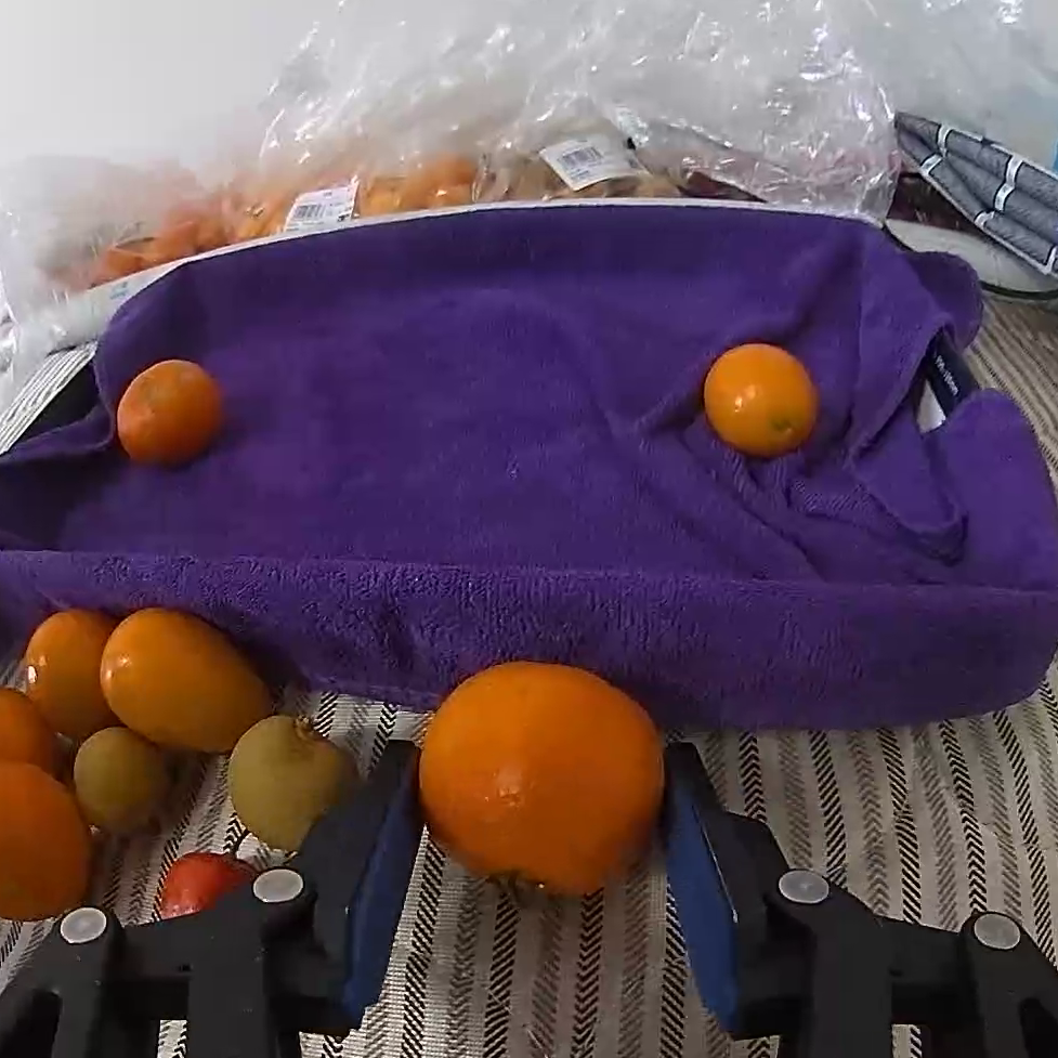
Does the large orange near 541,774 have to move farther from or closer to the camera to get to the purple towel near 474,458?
farther
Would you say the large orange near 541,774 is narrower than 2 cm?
no
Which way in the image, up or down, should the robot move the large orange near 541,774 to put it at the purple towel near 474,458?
up
